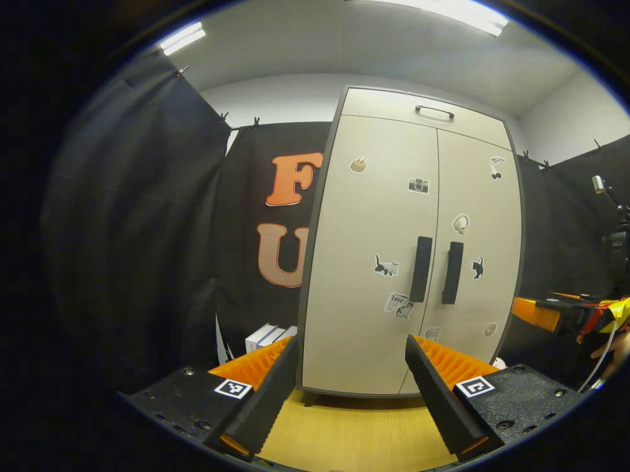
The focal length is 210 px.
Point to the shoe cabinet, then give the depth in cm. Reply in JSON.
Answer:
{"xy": [394, 262], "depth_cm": 40.9}

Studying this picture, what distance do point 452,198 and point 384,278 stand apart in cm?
26.0

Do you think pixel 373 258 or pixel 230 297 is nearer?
pixel 373 258

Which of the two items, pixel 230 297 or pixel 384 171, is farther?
pixel 230 297

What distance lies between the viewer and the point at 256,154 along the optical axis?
109.9 centimetres

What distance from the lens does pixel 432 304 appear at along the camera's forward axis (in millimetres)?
382

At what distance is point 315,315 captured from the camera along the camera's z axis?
16.91 inches

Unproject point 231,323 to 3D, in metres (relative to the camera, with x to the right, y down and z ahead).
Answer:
(-0.505, 0.557, 1.049)

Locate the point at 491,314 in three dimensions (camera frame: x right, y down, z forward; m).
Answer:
(0.405, 0.216, 0.332)

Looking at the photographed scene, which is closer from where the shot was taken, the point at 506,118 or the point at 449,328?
the point at 449,328

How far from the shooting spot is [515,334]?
588 millimetres

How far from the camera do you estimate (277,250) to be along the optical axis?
103.4 centimetres

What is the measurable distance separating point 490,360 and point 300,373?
0.524 metres

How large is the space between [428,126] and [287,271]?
909mm

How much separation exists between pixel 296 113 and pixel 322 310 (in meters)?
1.370

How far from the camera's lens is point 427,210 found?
0.405 metres

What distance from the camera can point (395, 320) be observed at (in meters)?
0.398

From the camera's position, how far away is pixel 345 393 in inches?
16.24
